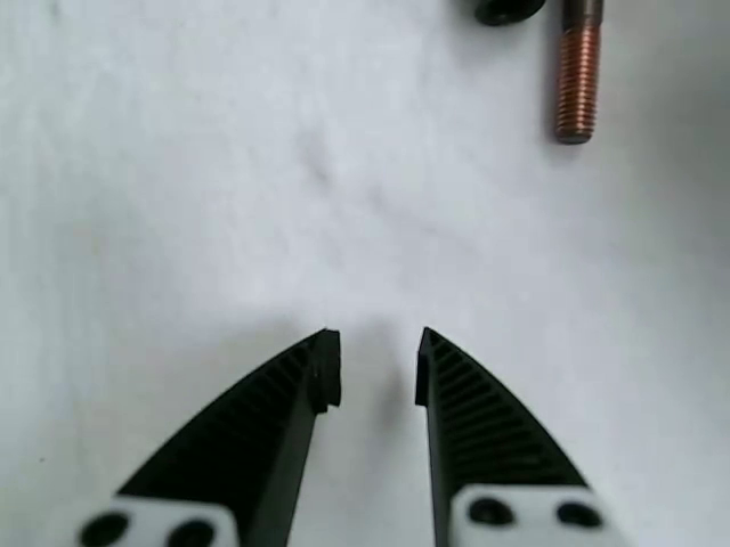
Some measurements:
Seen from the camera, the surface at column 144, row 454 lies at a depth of 15 cm.
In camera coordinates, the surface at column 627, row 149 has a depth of 13 cm.
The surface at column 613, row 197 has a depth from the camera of 13 cm.
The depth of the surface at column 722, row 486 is 12 cm.
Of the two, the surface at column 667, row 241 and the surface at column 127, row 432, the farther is the surface at column 127, row 432.
